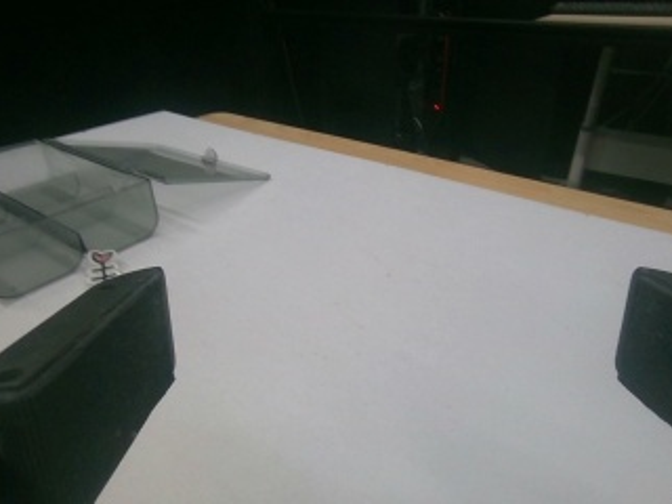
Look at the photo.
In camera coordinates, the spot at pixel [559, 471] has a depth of 19 cm.
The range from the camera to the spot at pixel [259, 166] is 50 cm.
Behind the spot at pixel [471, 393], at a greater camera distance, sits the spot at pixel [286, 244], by 13 cm.
